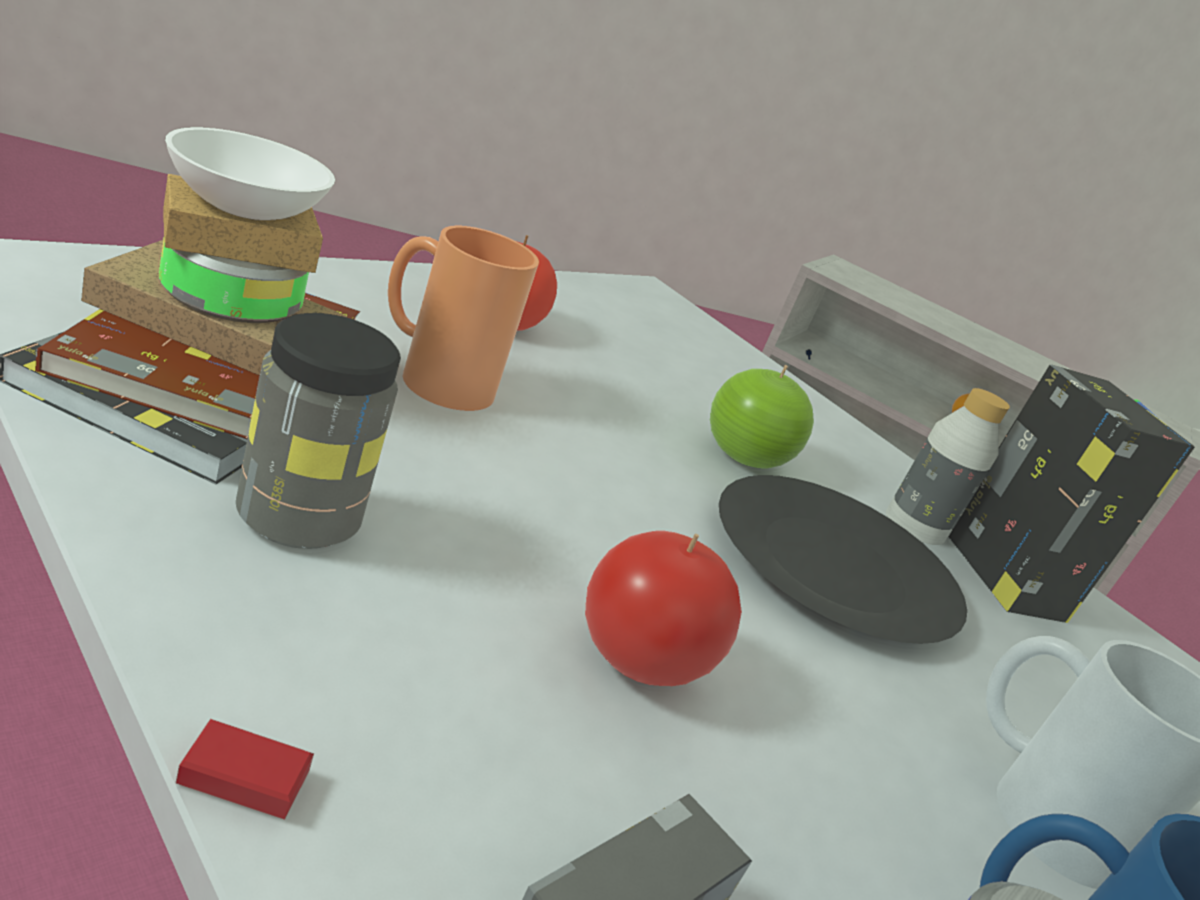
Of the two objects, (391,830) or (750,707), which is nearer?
(391,830)

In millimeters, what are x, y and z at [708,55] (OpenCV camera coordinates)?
(377, -1372, 3382)

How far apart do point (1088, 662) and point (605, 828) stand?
27.1cm

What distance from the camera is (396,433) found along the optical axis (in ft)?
2.106

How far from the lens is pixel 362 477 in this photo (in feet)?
1.641

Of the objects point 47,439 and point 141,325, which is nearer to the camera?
point 47,439

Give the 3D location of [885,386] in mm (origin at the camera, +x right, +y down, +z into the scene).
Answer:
(516, -115, 1758)

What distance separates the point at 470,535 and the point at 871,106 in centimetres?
349.6

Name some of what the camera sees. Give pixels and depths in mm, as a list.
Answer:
- jar (317,430): 469 mm
- block (245,768): 370 mm

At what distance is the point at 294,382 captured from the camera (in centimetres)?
46.4

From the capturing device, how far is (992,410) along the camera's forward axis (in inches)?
28.57

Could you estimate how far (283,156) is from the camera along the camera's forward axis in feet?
1.995

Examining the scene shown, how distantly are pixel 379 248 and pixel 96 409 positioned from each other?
9.301 ft

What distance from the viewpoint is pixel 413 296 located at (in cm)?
84.8

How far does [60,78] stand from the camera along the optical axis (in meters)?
2.975

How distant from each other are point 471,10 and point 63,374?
9.647 feet

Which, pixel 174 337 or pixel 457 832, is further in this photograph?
pixel 174 337

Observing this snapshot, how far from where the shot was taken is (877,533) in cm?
73.2
